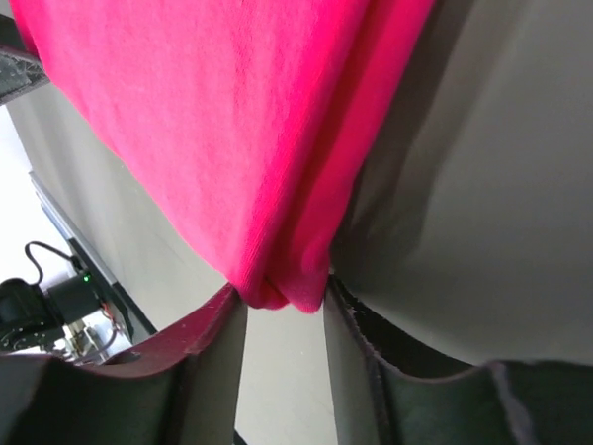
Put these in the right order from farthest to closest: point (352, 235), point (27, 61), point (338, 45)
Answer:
point (27, 61) > point (352, 235) > point (338, 45)

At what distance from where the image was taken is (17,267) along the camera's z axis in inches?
31.61

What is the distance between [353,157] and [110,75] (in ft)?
0.369

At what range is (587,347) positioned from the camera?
0.088 metres

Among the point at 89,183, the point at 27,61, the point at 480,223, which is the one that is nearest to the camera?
the point at 480,223

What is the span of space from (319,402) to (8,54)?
25.2 centimetres

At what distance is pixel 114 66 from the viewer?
0.487 ft

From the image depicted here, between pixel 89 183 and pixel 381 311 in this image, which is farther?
pixel 89 183

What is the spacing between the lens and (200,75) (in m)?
0.108

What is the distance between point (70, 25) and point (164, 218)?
0.416ft

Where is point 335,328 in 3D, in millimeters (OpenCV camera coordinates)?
(11, 30, 110)

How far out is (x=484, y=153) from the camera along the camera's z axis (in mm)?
87

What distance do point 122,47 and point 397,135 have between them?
0.104m

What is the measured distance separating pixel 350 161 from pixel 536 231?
0.045 m

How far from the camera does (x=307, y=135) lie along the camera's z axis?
0.088m

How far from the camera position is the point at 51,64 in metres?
0.202

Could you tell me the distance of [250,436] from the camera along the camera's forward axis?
0.330m

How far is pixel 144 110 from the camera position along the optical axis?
0.141m

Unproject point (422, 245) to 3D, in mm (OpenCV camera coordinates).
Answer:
(36, 7, 111)

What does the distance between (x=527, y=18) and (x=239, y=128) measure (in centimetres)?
6.7

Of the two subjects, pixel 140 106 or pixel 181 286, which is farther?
pixel 181 286

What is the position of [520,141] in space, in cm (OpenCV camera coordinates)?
(4.7, -1.7, 8.1)

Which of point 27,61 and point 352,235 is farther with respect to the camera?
point 27,61
